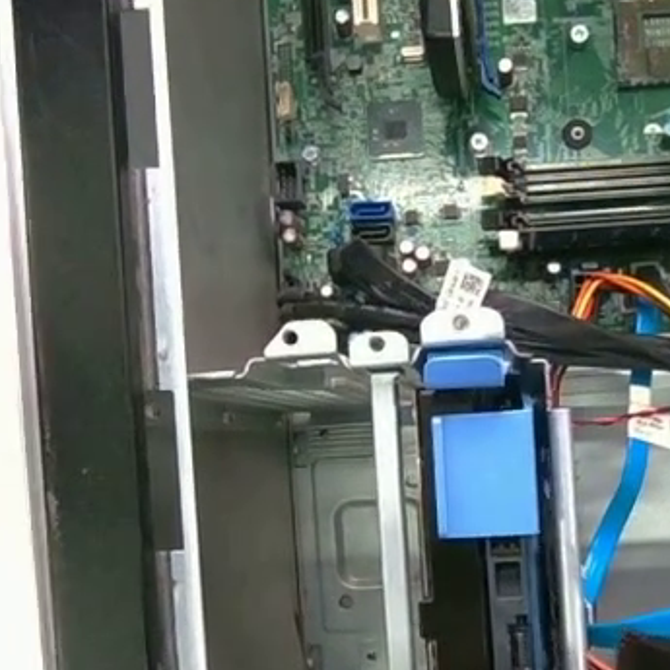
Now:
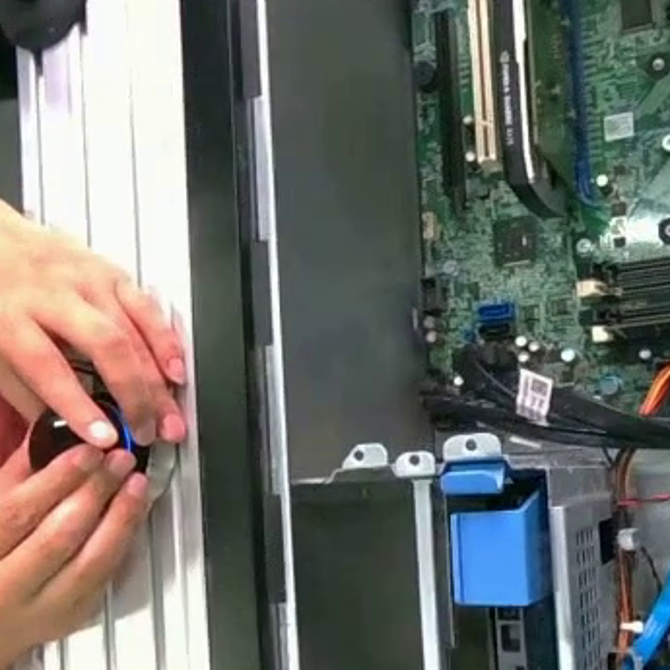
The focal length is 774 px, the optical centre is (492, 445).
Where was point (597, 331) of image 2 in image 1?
[505, 236]
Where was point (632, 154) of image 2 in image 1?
[534, 42]
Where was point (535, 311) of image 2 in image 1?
[416, 214]
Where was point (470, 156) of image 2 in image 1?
[343, 17]
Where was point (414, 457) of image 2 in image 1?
[376, 339]
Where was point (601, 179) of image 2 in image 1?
[504, 64]
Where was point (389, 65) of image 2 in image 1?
out of view
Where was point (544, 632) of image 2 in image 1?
[543, 570]
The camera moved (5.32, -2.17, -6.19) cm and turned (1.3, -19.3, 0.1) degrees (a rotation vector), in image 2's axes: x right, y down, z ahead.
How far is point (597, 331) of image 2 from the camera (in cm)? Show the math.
Same point in image 1: (505, 236)
Lens distortion: small
Corrected for the turn = (505, 236) rotated by (-1.3, 19.3, -0.1) degrees = (776, 242)
Parallax in x = 776 - 597 = 179 px
Pixels from centre = 776 - 492 = 284 px
Depth = (focal length * move right - pixels from centre * move ahead) / parallax = (774 * 5.32 - 284 * (-6.19)) / 179 = (4117.68 - (-1757.96)) / 179 = 5875.64 / 179 = 32.8 cm
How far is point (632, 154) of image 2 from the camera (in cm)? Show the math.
Same point in image 1: (534, 42)
Lens distortion: small
Corrected for the turn = (534, 42) rotated by (-1.3, 19.3, -0.1) degrees = (808, 33)
Parallax in x = 808 - 632 = 176 px
Pixels from centre = 808 - 492 = 316 px
Depth = (focal length * move right - pixels from centre * move ahead) / parallax = (774 * 5.32 - 316 * (-6.19)) / 176 = (4117.68 - (-1956.04)) / 176 = 6073.72 / 176 = 34.5 cm
